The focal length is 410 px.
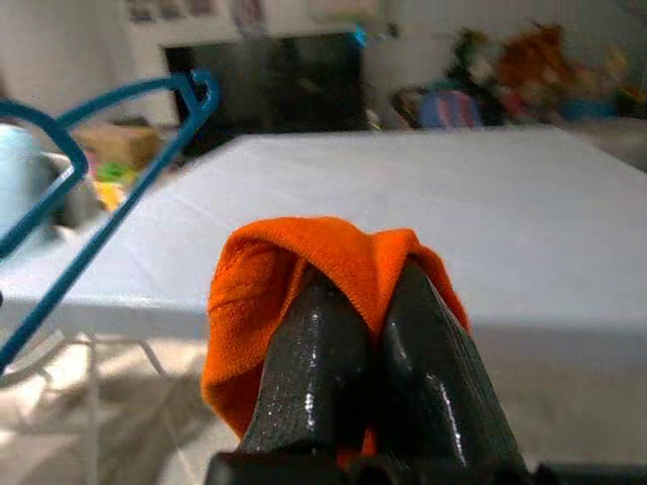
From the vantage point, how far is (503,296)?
32.5cm

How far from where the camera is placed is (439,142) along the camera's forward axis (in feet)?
2.851

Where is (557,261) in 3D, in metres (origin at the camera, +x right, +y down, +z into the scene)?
(0.210, 0.021, 0.365)

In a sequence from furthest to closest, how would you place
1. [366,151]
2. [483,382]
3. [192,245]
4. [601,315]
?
[366,151] → [192,245] → [601,315] → [483,382]

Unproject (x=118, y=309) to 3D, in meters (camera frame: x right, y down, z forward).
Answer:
(-0.180, 0.064, 0.363)

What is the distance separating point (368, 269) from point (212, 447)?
45.02 inches

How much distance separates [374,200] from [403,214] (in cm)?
6.4

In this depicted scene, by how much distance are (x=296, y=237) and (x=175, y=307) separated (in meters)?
0.306

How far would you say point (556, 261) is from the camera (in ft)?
1.198

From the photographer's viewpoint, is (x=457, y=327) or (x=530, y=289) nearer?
(x=457, y=327)

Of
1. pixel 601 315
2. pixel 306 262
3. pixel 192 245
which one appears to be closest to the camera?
pixel 306 262

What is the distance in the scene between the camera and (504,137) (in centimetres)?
88.1

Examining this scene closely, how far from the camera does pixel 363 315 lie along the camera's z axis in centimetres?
6.5

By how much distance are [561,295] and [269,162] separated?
60.4cm

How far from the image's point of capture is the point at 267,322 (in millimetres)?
84

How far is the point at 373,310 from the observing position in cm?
6.6

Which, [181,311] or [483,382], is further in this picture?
[181,311]

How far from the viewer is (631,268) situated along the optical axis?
34.5cm

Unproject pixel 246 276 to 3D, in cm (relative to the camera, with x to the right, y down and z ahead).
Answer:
(-1.6, 0.8, 8.4)

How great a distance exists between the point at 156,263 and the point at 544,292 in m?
0.359

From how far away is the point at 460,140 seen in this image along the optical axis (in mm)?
875

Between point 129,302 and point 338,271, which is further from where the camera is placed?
point 129,302
